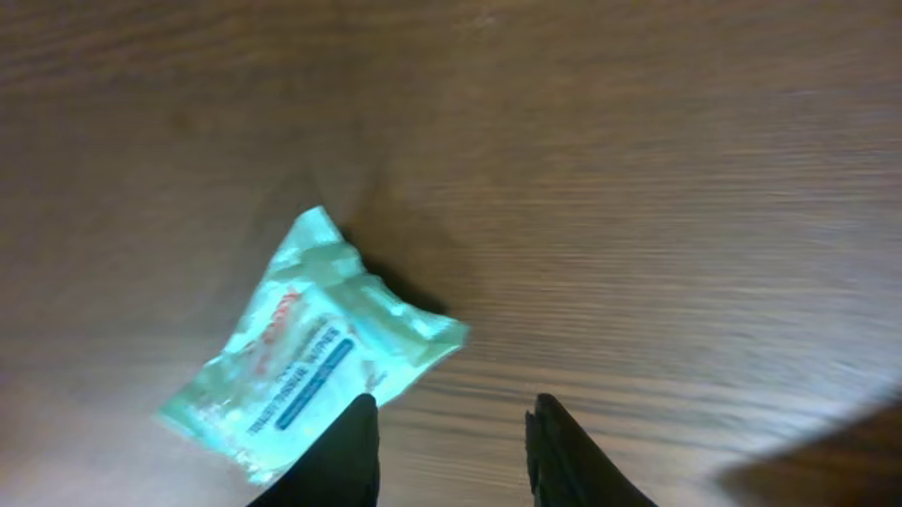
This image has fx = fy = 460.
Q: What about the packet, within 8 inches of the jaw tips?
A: yep
